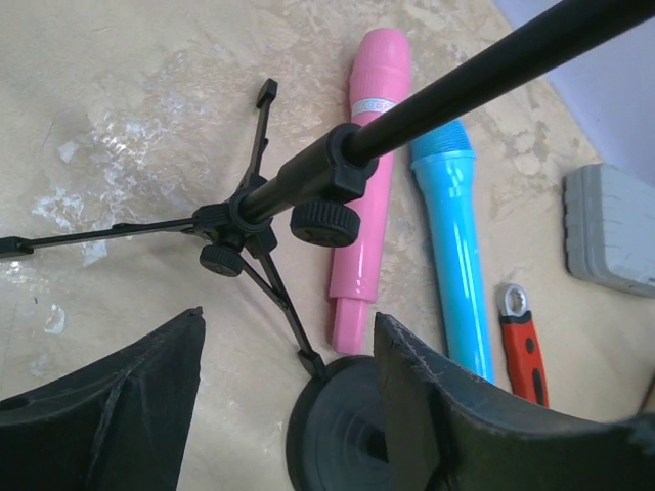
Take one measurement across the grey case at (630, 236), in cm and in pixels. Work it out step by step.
Physical size ~ 12.2 cm
Endpoints: (630, 176), (630, 292)
Size in the image = 292 - 176 = 116 px
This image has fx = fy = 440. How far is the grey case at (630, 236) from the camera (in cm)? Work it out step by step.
Distance = focal length * physical size / size in the image = 440 * 12.2 / 116 = 46.3 cm
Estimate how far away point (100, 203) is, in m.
0.241
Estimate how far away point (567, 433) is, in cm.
4.2
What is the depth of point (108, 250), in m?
0.240
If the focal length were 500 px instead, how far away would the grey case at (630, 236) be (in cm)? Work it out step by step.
Distance = focal length * physical size / size in the image = 500 * 12.2 / 116 = 52.6 cm
